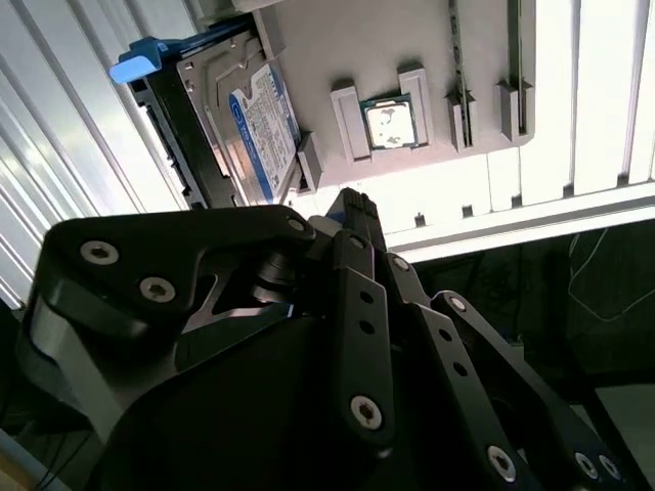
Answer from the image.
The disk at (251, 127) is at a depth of 8 in.
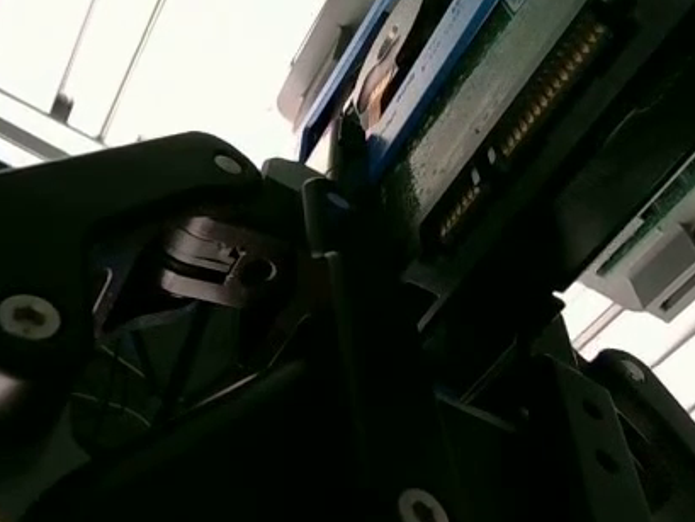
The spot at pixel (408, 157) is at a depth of 5 in.
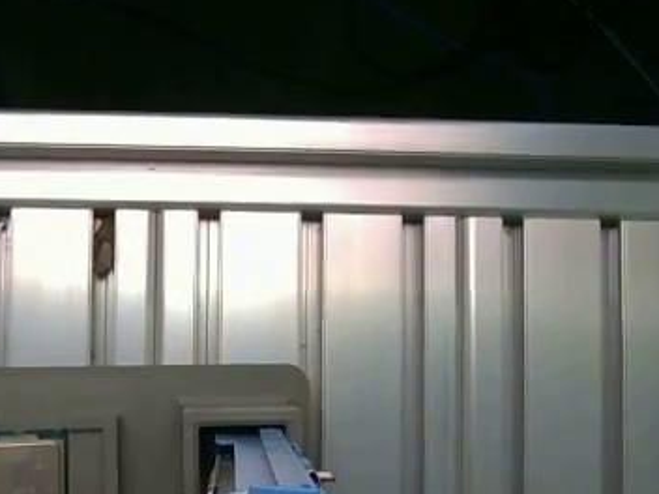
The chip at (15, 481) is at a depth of 10 in.
